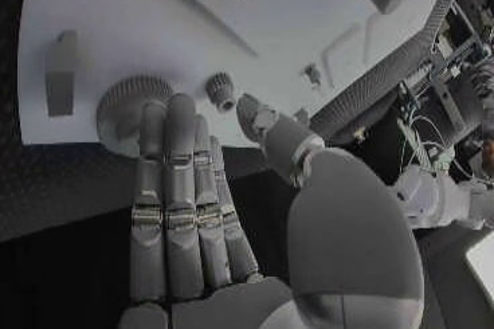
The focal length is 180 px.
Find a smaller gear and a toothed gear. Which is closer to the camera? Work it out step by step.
Smaller gear: pixel (222, 89), depth ≈ 12.9 cm
Toothed gear: pixel (121, 101), depth ≈ 8.4 cm
Compare the depths: 8.4 < 12.9
Closer to the camera: toothed gear
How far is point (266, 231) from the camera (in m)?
0.967
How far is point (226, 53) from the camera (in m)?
0.116
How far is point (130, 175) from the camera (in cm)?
17.2
